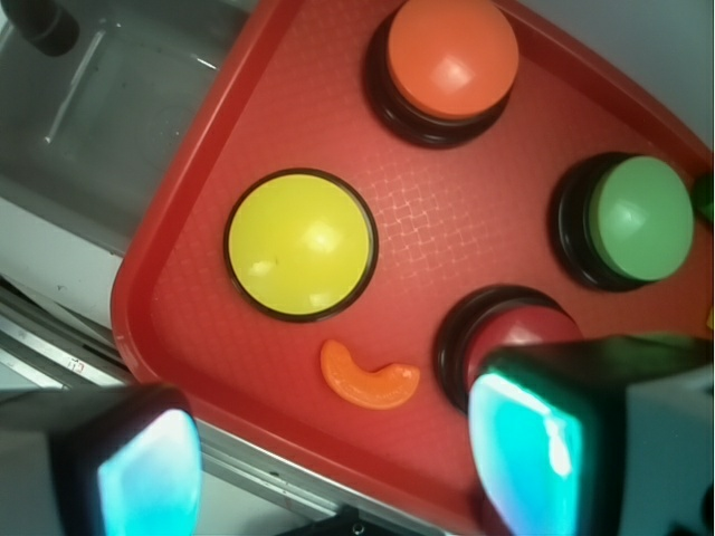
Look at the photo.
How far away does the yellow button at pixel [299, 242] sit from the point where this was shot? (in meters) A rough figure will do. Just the number.
0.18
How far away does the spot at pixel [678, 105] sit from the point where this was shot? (in meters) A rough figure will do. Just the number.
0.22
How far away does the red tray at pixel [179, 278] sit from the point where this was shot? (in meters) A rough figure will do. Just the number.
0.21
How far away does the spot at pixel [327, 413] sit from the point where this was shot? (in meters) A rough figure will do. Just the number.
0.22
